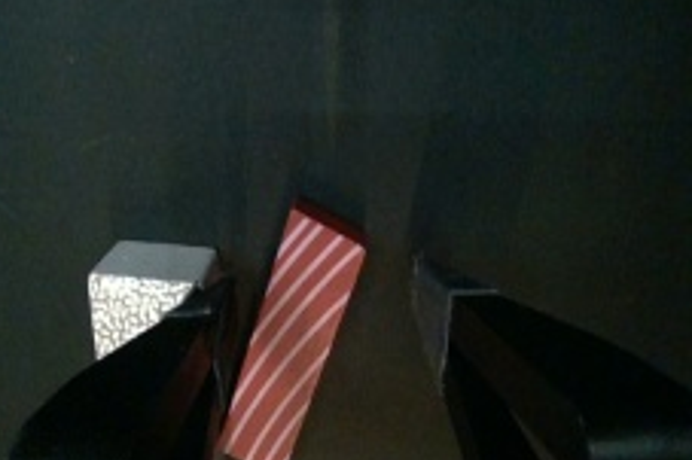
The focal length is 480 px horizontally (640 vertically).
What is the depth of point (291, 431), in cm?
14.7
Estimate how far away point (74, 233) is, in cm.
16.4
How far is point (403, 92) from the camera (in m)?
0.136
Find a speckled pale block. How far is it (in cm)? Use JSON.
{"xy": [150, 303], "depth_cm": 13.5}
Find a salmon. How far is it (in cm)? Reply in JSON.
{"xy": [294, 339], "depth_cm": 14.1}
